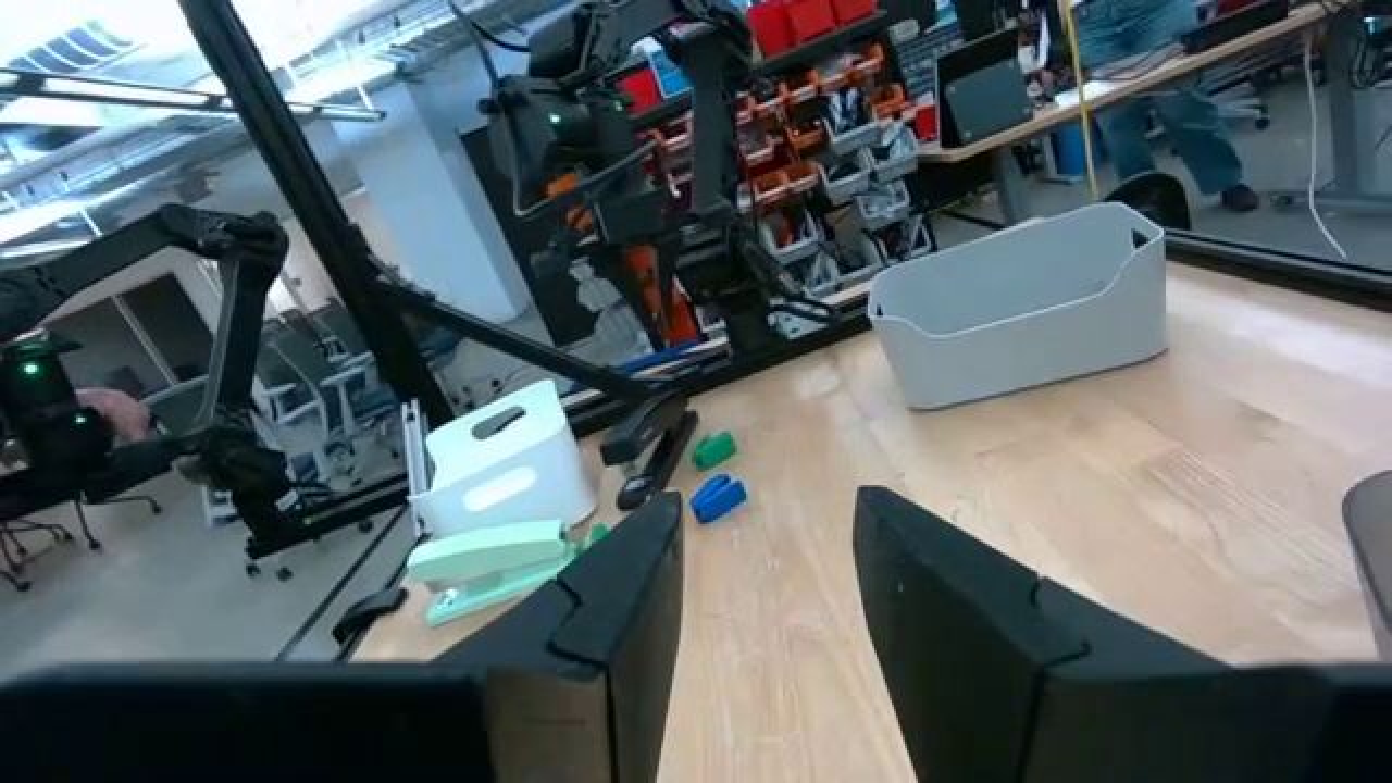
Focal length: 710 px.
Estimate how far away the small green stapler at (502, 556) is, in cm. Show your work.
Actual size ≈ 10.5 cm
Edges: (429, 585), (563, 533)
Size in pixels = √((563 − 429)² + (585 − 533)²) = 144 px
Distance from the camera = focal length × actual size ÷ size in pixels = 710 × 10.5 ÷ 144 = 51.8 cm
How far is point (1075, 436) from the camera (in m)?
0.43
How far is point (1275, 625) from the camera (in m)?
0.26
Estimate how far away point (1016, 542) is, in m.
0.36
